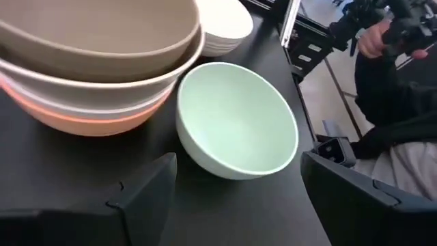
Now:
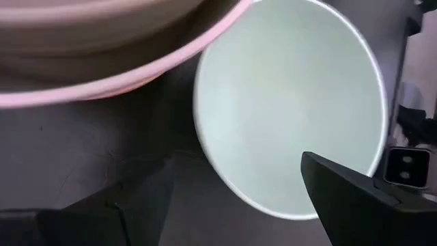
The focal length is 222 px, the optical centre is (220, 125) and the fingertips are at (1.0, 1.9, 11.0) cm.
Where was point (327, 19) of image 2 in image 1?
[246, 76]
